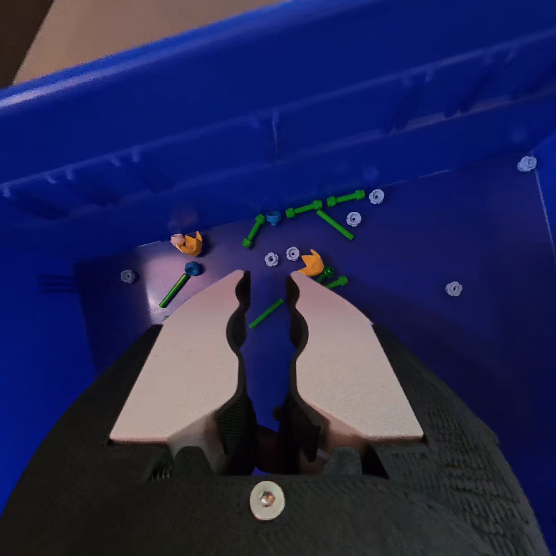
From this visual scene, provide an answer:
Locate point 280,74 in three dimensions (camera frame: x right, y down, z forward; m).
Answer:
(0.000, -0.053, 0.082)

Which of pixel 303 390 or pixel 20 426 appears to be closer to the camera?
pixel 303 390

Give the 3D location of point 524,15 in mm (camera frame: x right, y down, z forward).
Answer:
(62, -66, 82)

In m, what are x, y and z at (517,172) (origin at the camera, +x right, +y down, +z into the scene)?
(0.122, -0.053, 0.160)

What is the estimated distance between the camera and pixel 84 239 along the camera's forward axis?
0.149 meters

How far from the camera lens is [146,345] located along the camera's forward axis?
0.276 ft

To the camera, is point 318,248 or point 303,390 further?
point 318,248

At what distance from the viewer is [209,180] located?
4.80 inches

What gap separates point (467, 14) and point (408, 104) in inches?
1.10

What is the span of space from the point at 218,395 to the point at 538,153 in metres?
0.191

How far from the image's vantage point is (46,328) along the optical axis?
0.490 ft

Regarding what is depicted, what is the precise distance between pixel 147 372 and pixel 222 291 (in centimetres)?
4.2

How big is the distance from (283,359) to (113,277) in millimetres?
111

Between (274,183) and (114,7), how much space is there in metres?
0.161

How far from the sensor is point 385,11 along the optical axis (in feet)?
0.237

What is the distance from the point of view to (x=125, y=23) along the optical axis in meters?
0.184

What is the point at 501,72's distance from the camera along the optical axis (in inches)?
3.92

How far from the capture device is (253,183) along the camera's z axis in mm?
132

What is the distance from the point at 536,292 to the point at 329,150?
129mm

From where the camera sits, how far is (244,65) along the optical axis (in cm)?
7.7

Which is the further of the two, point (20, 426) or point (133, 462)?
point (20, 426)
